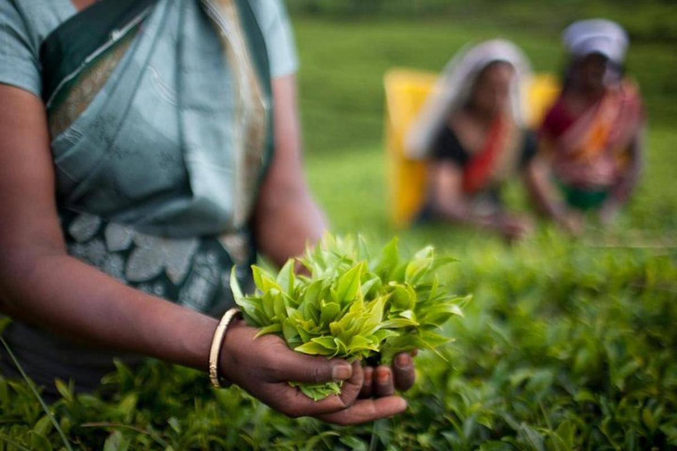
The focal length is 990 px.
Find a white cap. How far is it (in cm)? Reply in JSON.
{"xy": [596, 38], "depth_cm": 350.5}
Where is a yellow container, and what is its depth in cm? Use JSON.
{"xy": [403, 118], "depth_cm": 376.3}
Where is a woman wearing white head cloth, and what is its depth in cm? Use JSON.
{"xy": [589, 128], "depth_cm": 344.6}
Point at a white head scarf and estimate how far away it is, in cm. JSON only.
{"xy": [461, 91], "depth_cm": 352.9}
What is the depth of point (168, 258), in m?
1.908
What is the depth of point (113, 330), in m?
1.788
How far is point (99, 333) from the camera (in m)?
1.791
